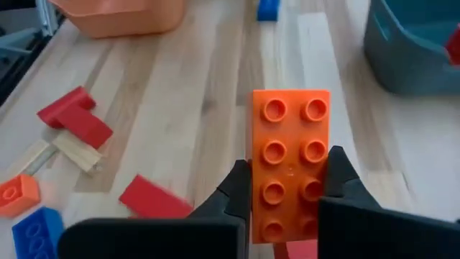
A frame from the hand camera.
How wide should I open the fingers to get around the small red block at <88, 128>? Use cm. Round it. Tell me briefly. I'd put it at 3 cm.
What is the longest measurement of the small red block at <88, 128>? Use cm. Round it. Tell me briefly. 6 cm or so.
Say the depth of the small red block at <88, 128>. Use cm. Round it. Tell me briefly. Somewhere near 27 cm.
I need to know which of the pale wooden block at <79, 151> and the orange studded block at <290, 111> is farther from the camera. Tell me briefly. The pale wooden block is the more distant one.
